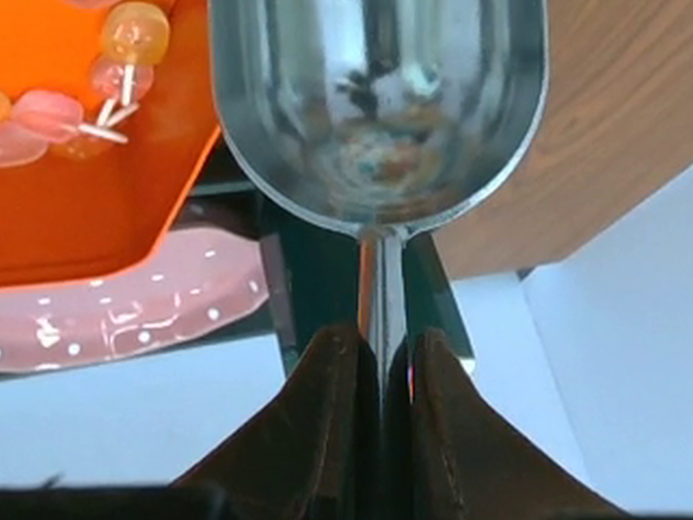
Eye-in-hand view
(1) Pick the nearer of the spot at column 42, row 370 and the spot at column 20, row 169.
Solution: the spot at column 20, row 169
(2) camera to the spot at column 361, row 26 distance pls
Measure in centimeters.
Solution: approx. 13.5 cm
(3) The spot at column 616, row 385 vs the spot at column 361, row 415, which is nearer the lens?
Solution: the spot at column 361, row 415
